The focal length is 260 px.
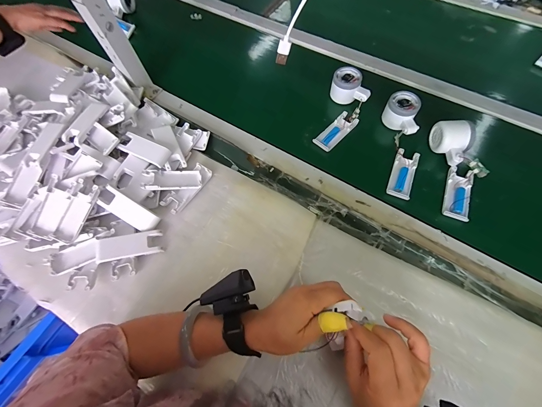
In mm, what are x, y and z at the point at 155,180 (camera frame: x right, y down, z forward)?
(-207, -41, 462)

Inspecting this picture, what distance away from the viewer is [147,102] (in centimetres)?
56.0

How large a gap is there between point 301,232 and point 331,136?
0.212 metres

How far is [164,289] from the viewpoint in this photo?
405 millimetres

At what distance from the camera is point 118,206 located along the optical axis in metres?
0.438

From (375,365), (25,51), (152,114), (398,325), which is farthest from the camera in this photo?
(25,51)

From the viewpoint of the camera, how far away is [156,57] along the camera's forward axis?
72.7cm

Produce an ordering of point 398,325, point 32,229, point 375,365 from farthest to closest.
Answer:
point 32,229 > point 398,325 > point 375,365

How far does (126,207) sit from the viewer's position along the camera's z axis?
17.34 inches

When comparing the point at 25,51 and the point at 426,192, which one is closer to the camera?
the point at 426,192

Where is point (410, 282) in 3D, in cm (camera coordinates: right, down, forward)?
(21.9, 12.3, 40.3)

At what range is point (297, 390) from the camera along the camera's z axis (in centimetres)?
35.2

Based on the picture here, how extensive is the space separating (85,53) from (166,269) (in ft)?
2.185

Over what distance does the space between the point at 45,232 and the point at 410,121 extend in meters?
0.685

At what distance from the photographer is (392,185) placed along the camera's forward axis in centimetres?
47.5

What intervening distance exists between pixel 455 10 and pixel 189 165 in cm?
85.7

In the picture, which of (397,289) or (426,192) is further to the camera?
(426,192)

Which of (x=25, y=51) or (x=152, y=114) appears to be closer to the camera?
(x=152, y=114)

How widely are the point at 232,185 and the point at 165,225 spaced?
138 millimetres

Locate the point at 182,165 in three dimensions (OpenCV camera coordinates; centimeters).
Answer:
(-16.9, -7.3, 49.0)

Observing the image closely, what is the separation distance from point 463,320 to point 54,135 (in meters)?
0.737

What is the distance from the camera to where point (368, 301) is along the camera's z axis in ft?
1.296

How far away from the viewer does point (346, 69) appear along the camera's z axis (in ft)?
1.773
